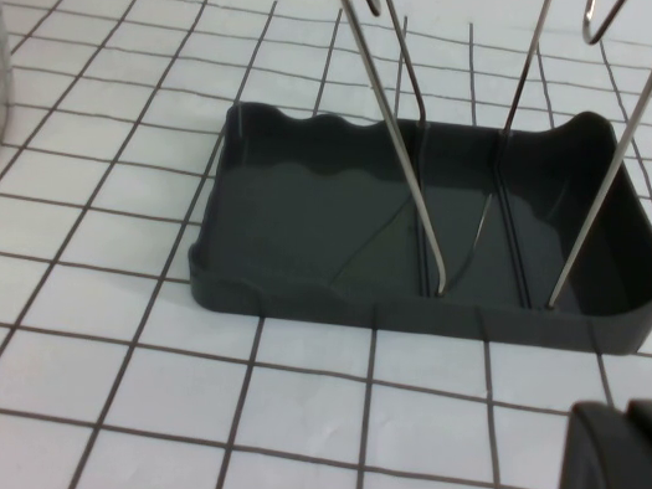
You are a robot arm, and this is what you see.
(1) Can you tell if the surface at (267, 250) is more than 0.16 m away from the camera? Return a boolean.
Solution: true
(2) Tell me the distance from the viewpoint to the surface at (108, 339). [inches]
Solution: 12.2 in
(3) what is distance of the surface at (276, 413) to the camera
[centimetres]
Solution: 28.9 cm
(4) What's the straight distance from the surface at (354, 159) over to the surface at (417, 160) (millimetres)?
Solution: 37 mm
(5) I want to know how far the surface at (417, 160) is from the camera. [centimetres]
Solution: 43.0 cm
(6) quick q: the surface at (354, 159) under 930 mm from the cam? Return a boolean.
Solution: true
